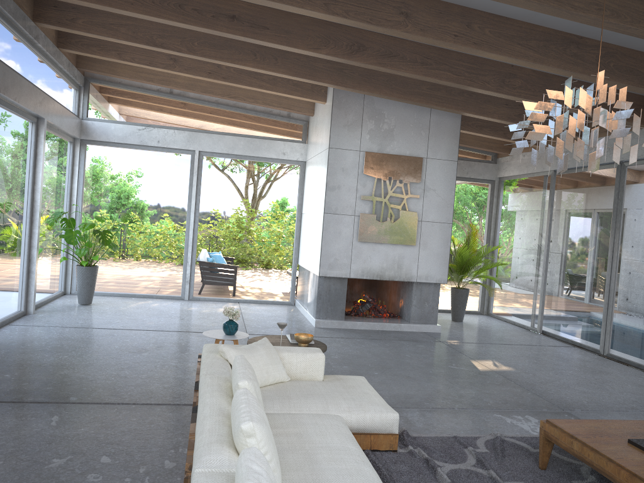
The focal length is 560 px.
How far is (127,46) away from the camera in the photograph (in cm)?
810

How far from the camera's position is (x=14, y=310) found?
7.31 meters

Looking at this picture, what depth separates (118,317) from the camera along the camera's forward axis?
26.0 feet

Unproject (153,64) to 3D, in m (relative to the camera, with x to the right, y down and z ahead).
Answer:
(-2.47, -2.60, 8.18)

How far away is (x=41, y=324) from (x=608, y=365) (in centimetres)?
731

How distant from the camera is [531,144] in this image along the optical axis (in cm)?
329

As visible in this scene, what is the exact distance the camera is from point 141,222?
366 inches

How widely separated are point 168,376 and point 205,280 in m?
4.94

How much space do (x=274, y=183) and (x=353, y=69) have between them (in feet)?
10.5

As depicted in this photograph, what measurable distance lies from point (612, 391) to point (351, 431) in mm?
3650

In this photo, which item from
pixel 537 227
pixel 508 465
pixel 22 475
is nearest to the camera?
pixel 22 475

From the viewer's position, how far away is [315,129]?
9.54 m

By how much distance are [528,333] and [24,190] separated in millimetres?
7916

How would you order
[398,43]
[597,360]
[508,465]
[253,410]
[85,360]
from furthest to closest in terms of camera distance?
[597,360], [398,43], [85,360], [508,465], [253,410]

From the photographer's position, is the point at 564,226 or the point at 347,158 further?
the point at 564,226

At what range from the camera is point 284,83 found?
337 inches

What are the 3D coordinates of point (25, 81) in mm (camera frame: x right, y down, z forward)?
(-3578, -1931, 6730)

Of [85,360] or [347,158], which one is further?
[347,158]

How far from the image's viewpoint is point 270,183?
10.3 meters

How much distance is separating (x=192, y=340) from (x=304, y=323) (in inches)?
86.4

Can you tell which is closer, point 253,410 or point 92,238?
point 253,410

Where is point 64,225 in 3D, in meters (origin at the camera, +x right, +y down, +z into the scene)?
(-4.21, -0.26, 9.12)

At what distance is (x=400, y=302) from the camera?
927cm
